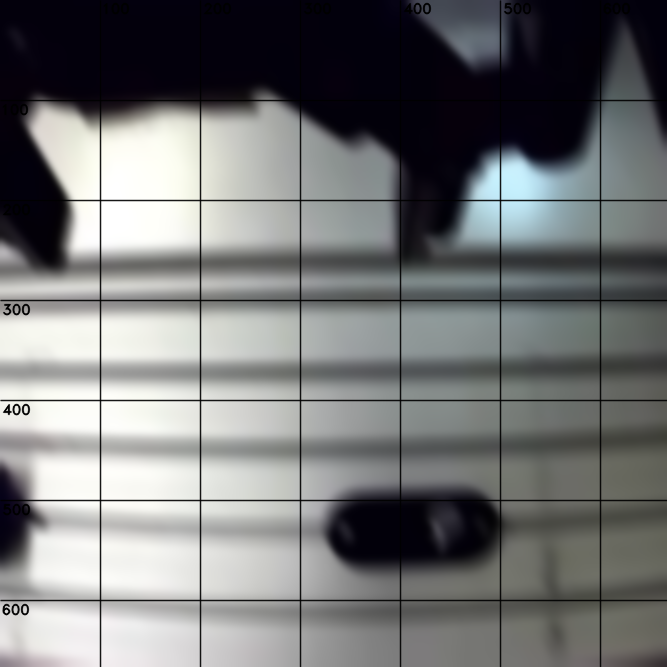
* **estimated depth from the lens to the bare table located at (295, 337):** 440 millimetres
